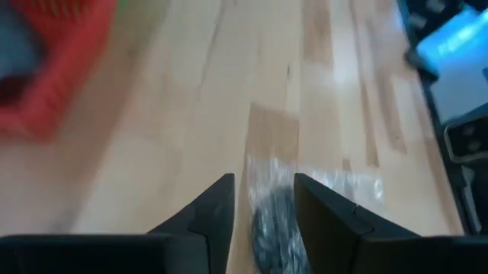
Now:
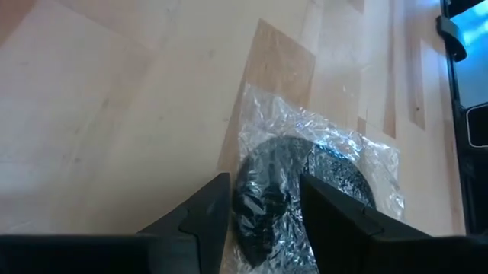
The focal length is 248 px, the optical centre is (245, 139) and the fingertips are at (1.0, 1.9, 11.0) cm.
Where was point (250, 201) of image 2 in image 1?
[264, 242]
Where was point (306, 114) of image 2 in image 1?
[298, 166]
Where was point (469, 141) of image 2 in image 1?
[450, 155]
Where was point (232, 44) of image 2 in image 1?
[235, 130]
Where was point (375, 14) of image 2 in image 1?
[345, 68]
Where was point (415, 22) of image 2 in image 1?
[383, 64]
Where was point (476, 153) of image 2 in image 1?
[462, 164]
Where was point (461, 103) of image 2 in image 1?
[441, 120]
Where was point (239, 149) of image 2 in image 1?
[250, 206]
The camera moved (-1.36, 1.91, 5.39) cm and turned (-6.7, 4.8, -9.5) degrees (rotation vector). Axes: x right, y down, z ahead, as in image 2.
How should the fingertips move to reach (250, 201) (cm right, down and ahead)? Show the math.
Same point in image 1: (264, 242)
Lens distortion: small
Without the rotation = (264, 242) rotated by (6.7, -4.8, 9.5) degrees = (229, 209)
Shift in x = 229 - 250 = -21 px
Pixels from centre = 229 - 245 = -16 px
Depth = (focal length * move right - pixels from centre * move ahead) / shift = (248 * (-1.36) - (-16) * 5.39) / (-21) = (-337.28 - (-86.24)) / (-21) = -251.04 / (-21) = 12.0 cm
Right of the camera = (x - centre x) * depth / focal length = (250 - 245) * 12.0 / 248 = 0.2 cm
Down from the camera = (y - centre y) * depth / focal length = (201 - 139) * 12.0 / 248 = 3.0 cm
Offset = (right, down, depth) - fingertips = (0.2, 3.0, 12.0) - (1.0, 1.9, 11.0) = (-0.8, 1.1, 1.0) cm
Would closing now pinch that exact spot? maybe
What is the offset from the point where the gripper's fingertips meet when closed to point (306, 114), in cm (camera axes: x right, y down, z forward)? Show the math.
Same point in image 1: (298, 166)
Lens distortion: small
Without the rotation = (298, 166) rotated by (6.7, -4.8, 9.5) degrees = (274, 143)
Shift in x = 274 - 306 = -32 px
Pixels from centre = 274 - 245 = 29 px
Depth = (focal length * move right - pixels from centre * move ahead) / shift = (248 * (-1.36) - 29 * 5.39) / (-32) = (-337.28 - 156.31) / (-32) = -493.59 / (-32) = 15.4 cm
Right of the camera = (x - centre x) * depth / focal length = (306 - 245) * 15.4 / 248 = 3.8 cm
Down from the camera = (y - centre y) * depth / focal length = (114 - 139) * 15.4 / 248 = -1.6 cm
Offset = (right, down, depth) - fingertips = (3.8, -1.6, 15.4) - (1.0, 1.9, 11.0) = (2.8, -3.5, 4.4) cm
Would closing now pinch that exact spot? no
